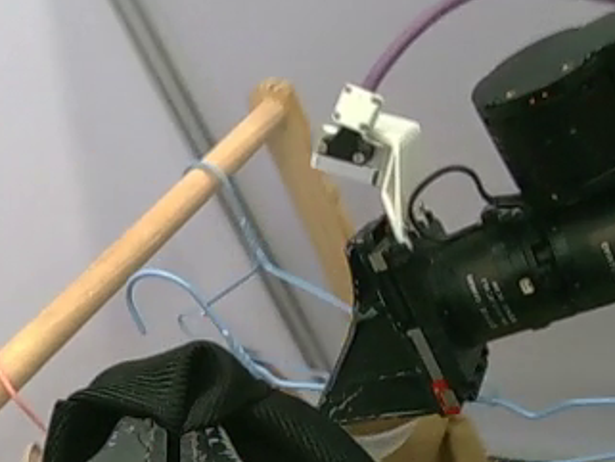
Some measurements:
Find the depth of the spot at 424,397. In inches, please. 15.7 in, roughly.
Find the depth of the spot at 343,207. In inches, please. 29.5 in, roughly.
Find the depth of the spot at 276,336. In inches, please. 43.7 in, roughly.
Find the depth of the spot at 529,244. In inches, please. 14.2 in, roughly.
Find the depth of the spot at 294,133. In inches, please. 28.1 in, roughly.
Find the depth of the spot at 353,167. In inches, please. 15.1 in, roughly.
